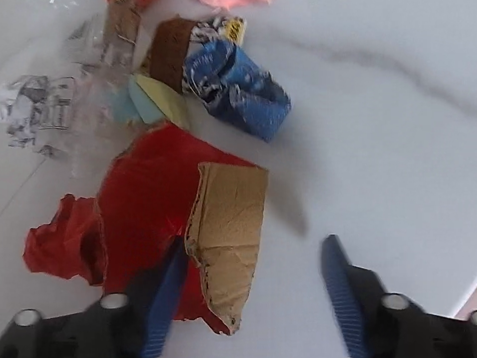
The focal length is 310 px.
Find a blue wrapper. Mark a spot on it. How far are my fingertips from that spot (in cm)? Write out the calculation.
Where the fingertips would meet: pixel (256, 251), depth ≈ 12.9 cm
Blue wrapper: pixel (239, 92), depth ≈ 13.5 cm
Ahead = object depth − fingertip depth = 13.5 − 12.9 = 0.6 cm
Right of the fingertips ≈ -0.8 cm
Down from the fingertips ≈ -6.9 cm
Distance = √(ahead² + right² + down²) = √(0.6² + (-0.8)² + (-6.9)²) = 7.0 cm
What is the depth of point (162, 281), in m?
0.09
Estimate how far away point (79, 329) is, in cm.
6.2
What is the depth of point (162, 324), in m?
0.08
